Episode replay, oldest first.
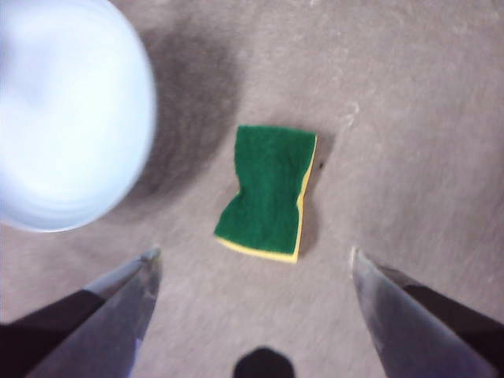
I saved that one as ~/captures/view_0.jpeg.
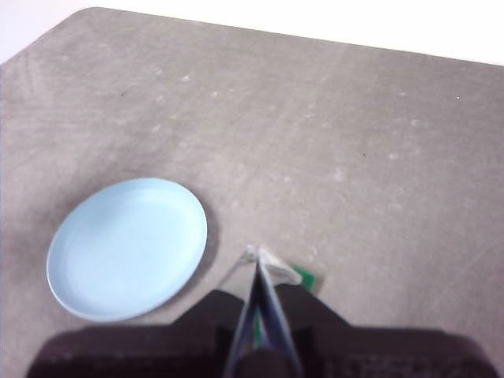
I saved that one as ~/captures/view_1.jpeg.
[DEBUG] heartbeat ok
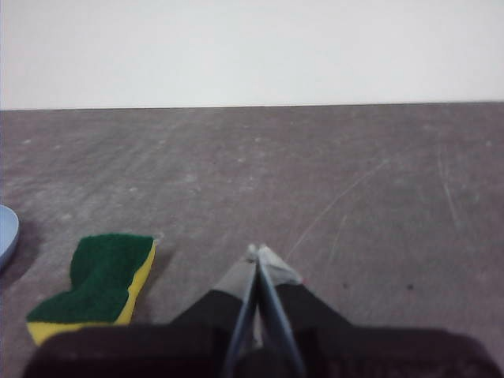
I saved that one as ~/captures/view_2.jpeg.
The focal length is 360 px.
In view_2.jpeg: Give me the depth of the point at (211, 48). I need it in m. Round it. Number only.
0.73

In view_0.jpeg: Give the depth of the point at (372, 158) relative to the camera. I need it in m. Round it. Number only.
0.29

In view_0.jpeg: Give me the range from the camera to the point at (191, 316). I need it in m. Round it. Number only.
0.30

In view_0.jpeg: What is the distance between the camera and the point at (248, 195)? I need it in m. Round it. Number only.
0.28

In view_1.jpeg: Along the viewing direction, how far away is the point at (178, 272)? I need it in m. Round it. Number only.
0.43

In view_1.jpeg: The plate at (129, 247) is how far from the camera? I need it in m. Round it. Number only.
0.46

